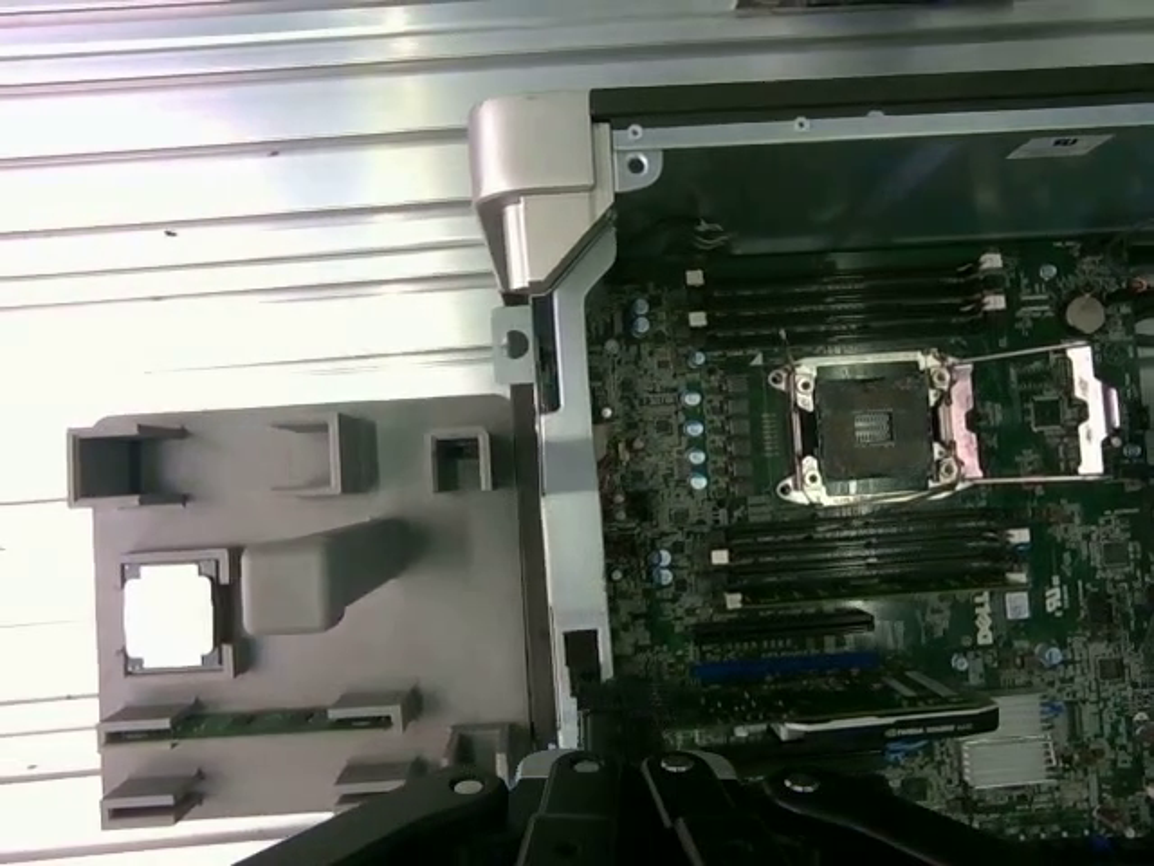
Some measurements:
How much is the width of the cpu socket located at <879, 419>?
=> Maybe 3.4 in.
